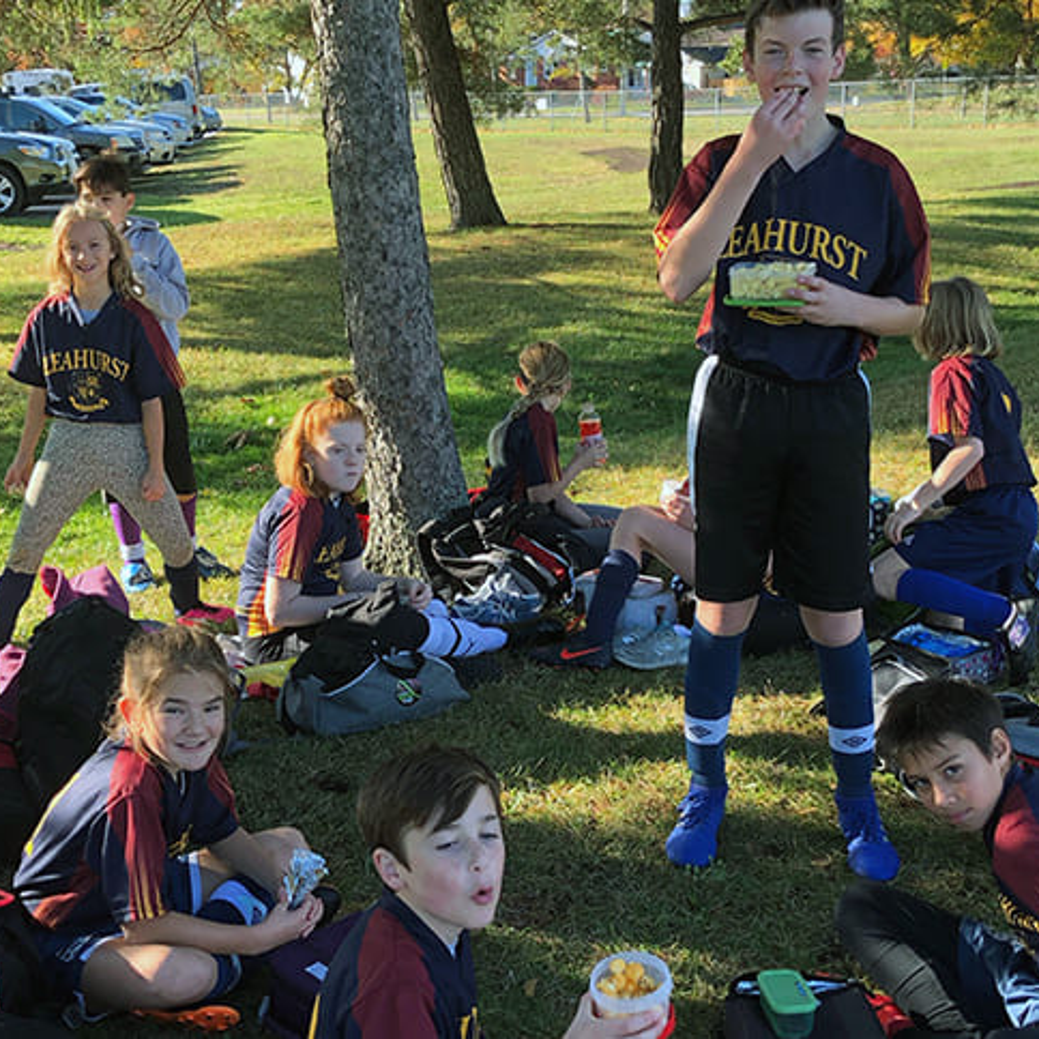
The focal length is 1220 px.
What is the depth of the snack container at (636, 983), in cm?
226.0
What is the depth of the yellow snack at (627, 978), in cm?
232.0
